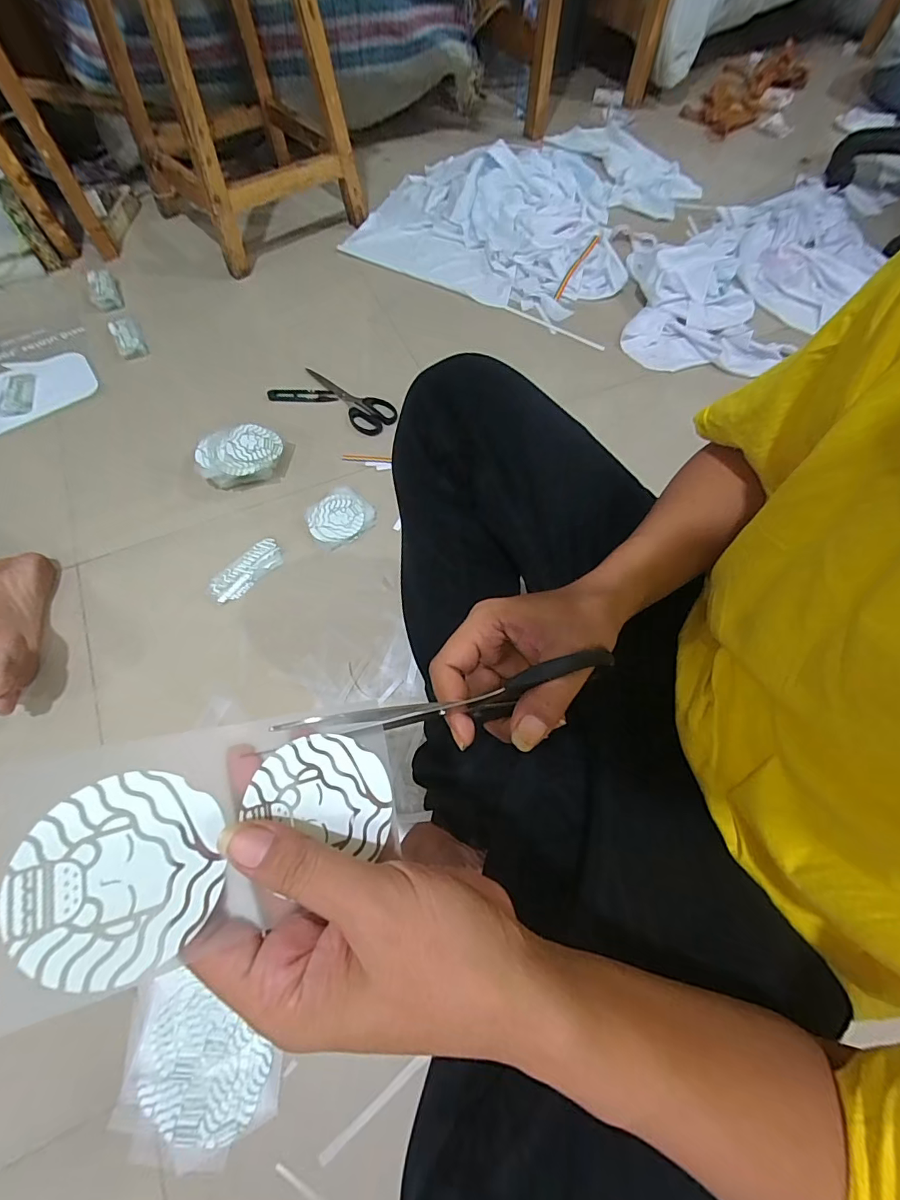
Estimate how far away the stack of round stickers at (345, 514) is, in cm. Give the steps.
Edges: (313, 539), (365, 499)
True span ~ 9.7 cm
Span in the image = sqrt((365 - 313)**2 + (539 - 499)**2) = 66 px
Focal length ~ 470 px
Depth = focal length * true span / span in the image = 470 * 9.7 / 66 = 69.1 cm
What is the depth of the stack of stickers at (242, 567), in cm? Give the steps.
Edges: (213, 599), (278, 545)
True span ~ 11.8 cm
Span in the image = sqrt((278 - 213)**2 + (599 - 545)**2) = 85 px
Depth = focal length * true span / span in the image = 470 * 11.8 / 85 = 65.2 cm
